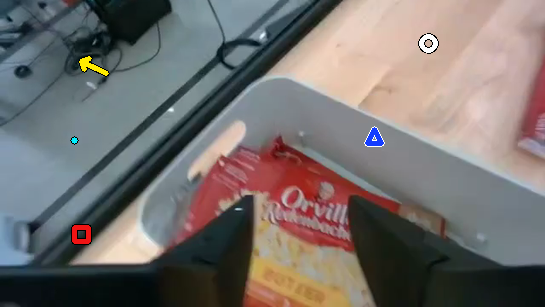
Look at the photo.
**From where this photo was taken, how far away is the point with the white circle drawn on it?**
Around 0.280 m.

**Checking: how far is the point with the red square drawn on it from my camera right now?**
Looks like 0.259 m.

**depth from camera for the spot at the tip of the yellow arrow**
1.991 m.

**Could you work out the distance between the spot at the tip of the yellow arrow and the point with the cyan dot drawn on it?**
It comes to 0.735 m.

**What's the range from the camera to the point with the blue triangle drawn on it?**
Maybe 0.174 m.

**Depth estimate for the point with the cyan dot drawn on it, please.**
I'd say 1.620 m.

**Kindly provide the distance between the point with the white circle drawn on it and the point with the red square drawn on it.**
My estimate is 0.390 m.

